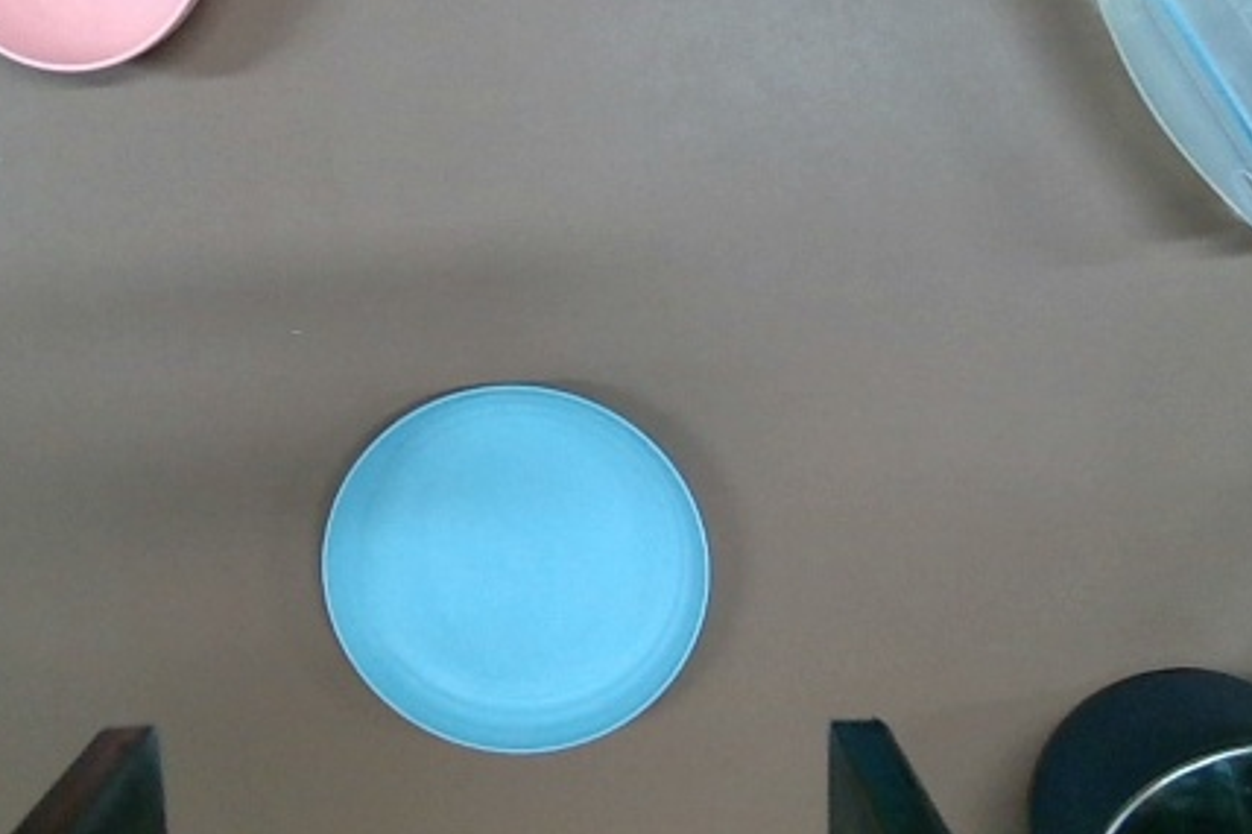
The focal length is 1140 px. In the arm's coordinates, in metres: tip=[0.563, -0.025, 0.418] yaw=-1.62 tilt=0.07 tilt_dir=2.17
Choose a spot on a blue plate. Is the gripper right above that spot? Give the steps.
Blue plate: at (513, 557)
Where the gripper would land: (594, 310)
Gap right in the image ≈ -0.044 m
Gap up in the image ≈ -0.131 m
Image right, in the arm's axes = (cos(yaw), sin(yaw)) = (cos(-1.62), sin(-1.62)) = (-0.049, -0.999)
Image up, in the arm's axes = (-sin(yaw), cos(yaw)) = (0.999, -0.049)
Move = gap right × image right + gap up × image up = -0.044 × (-0.049, -0.999) + (-0.131) × (0.999, -0.049) = (-0.129, 0.050) m
Goal = tip + move = (0.563, -0.025) + (-0.129, 0.050) = (0.434, 0.025) m
Distance to move = √((-0.129)² + 0.050²) = 0.138 m
Lined up (within 0.02 m)? 0.138 ≥ 0.02, so no
